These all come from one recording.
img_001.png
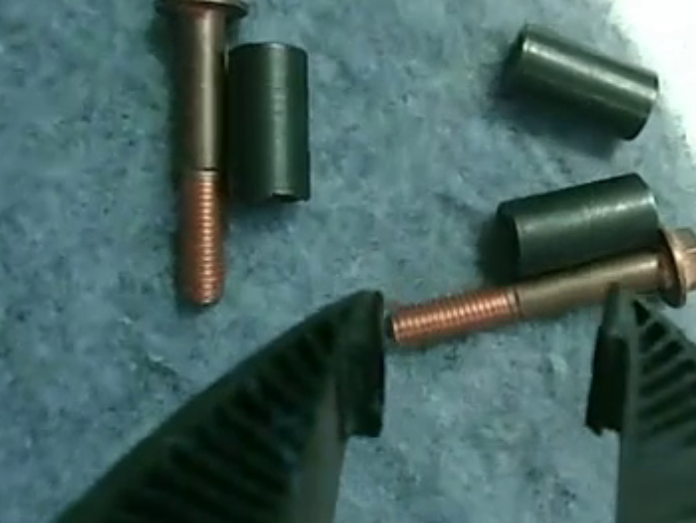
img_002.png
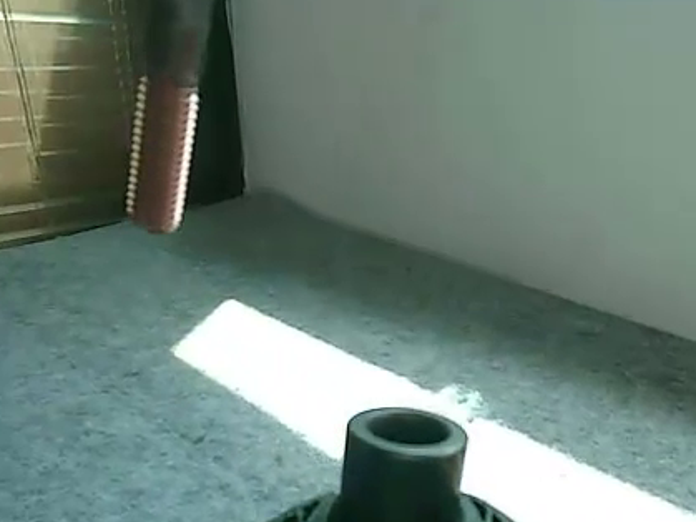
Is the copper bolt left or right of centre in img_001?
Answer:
Right.
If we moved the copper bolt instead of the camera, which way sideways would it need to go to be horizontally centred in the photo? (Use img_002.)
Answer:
Right.
